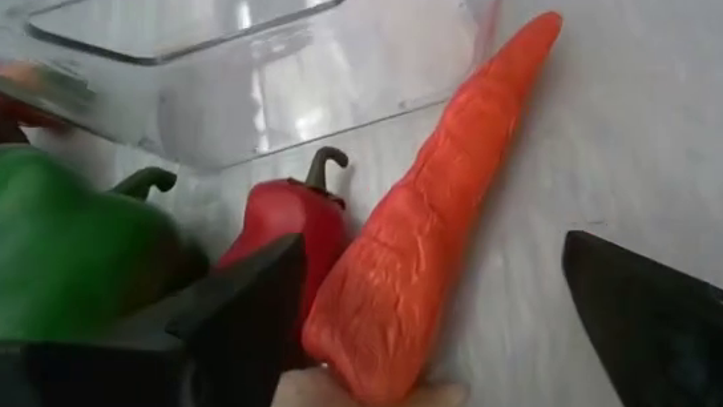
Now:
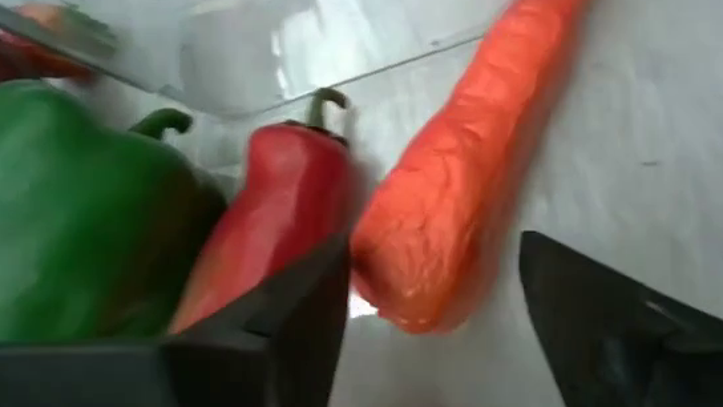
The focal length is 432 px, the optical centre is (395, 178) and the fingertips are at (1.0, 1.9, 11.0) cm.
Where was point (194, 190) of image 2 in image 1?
[178, 251]
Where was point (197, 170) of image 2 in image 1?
[182, 231]
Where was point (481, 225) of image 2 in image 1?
[441, 288]
